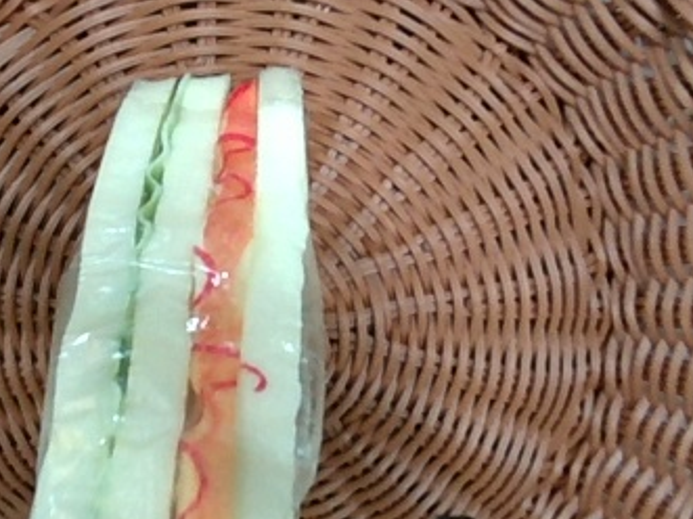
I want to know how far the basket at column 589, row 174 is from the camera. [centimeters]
24.4 centimeters

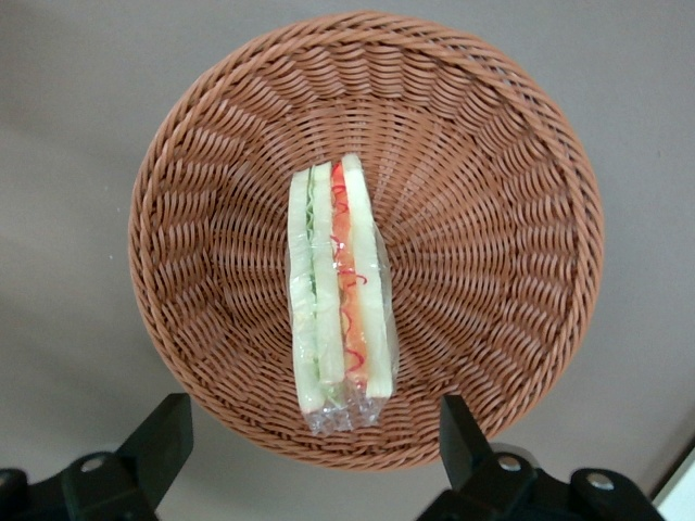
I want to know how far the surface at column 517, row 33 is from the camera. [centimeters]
27.0 centimeters

